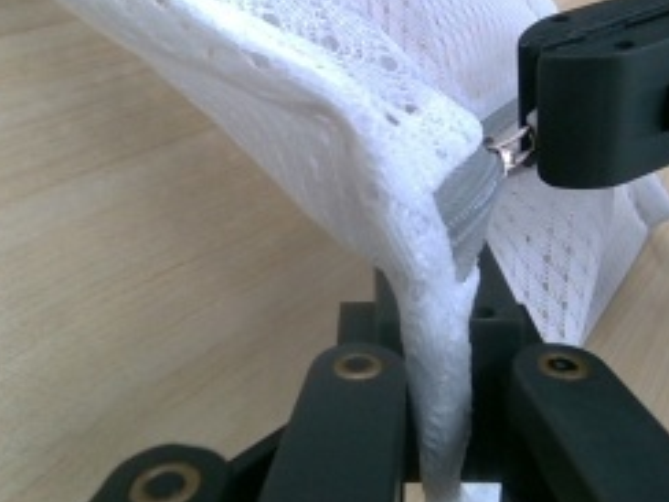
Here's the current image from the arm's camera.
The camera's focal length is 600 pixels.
[INFO] measured depth of the point at 494,432 (metres): 0.08
[INFO] depth to the point at 6,319 (metres): 0.11
[INFO] nearer to lens (the point at 412,267 / the point at 160,421): point at 412,267
[INFO] the point at 124,426 distance to camera (metres): 0.11
[INFO] the point at 132,294 depth from viewpoint (metres): 0.12
[INFO] the point at 105,100 depth estimate (metres): 0.13
